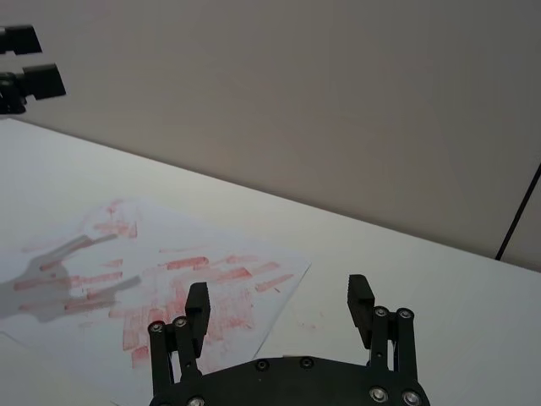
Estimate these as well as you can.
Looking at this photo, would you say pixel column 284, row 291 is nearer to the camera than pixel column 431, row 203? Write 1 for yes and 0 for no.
1
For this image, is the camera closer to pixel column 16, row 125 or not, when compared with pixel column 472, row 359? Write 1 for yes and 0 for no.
0
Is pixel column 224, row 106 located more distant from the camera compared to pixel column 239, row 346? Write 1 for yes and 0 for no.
1
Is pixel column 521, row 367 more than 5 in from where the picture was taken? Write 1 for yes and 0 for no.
1
